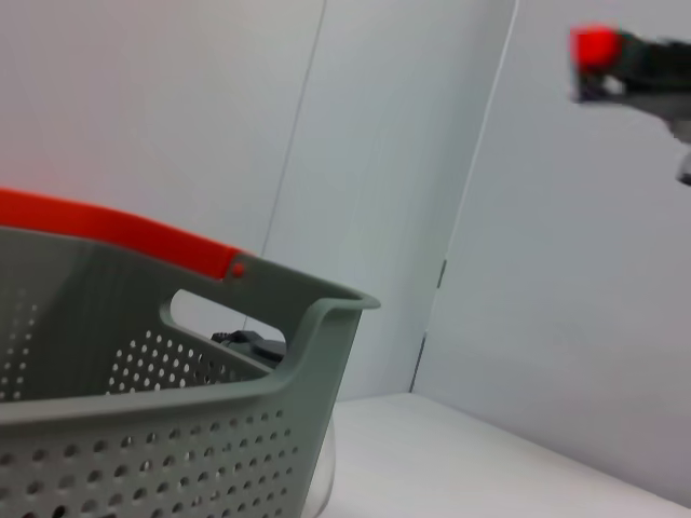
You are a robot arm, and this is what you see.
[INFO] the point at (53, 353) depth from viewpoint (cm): 45
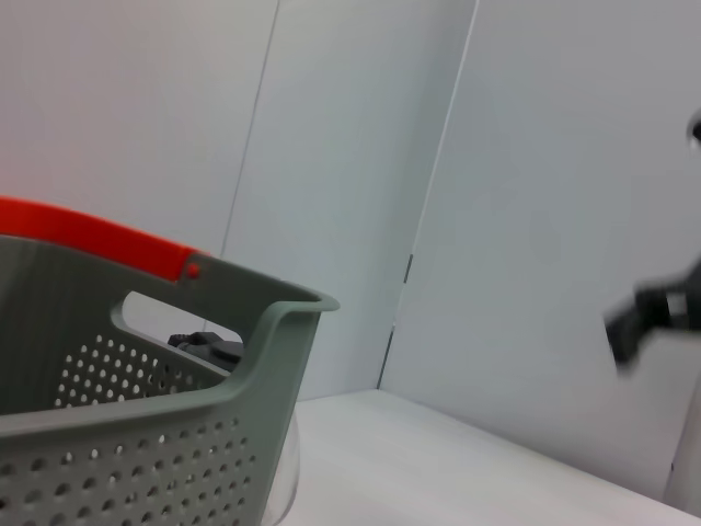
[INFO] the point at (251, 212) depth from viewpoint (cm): 66
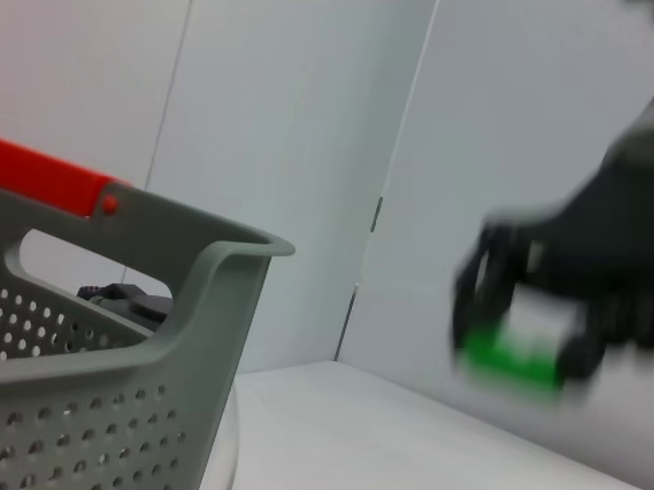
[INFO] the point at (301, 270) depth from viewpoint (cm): 86
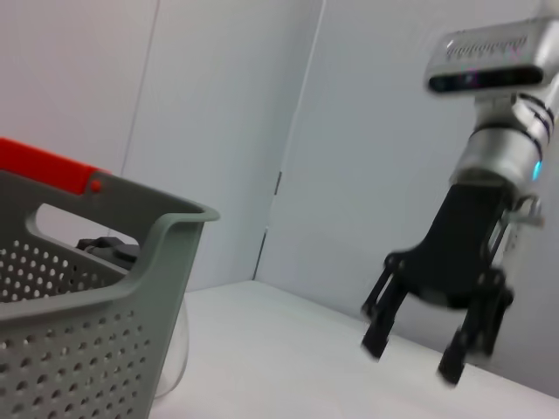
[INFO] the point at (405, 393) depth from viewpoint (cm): 64
